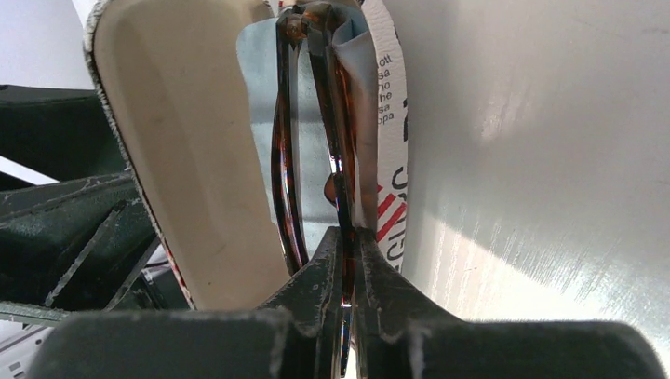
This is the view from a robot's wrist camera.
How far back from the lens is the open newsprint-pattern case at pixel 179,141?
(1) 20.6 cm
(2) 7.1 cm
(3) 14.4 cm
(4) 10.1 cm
3
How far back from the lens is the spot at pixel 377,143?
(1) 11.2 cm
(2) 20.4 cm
1
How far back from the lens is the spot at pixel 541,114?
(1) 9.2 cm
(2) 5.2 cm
1
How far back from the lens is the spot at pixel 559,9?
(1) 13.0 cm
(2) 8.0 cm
2
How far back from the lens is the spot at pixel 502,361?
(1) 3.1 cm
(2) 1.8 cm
1
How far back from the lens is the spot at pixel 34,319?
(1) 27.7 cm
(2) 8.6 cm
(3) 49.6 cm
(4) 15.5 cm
4
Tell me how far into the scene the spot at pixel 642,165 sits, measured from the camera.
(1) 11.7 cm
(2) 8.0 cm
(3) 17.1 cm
2
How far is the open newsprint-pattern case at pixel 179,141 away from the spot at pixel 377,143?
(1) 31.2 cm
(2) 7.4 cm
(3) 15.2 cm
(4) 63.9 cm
2
